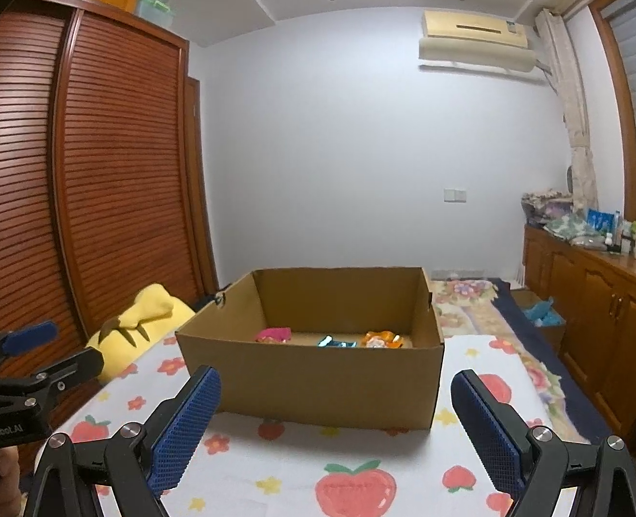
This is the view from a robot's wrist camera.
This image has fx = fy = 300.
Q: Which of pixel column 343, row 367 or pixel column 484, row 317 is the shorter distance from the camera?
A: Pixel column 343, row 367.
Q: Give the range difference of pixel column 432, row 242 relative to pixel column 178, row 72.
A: 95.7 centimeters.
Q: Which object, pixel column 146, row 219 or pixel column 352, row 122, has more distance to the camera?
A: Pixel column 352, row 122.
